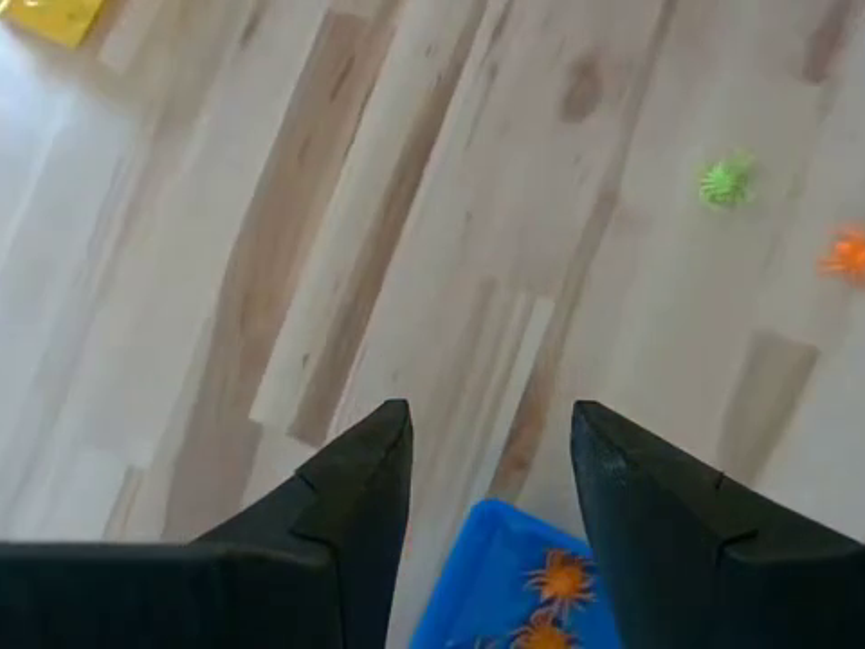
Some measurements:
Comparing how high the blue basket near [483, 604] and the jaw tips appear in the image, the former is lower.
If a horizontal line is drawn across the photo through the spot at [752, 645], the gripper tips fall above it.
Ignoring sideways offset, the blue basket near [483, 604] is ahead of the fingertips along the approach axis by 4.9in.
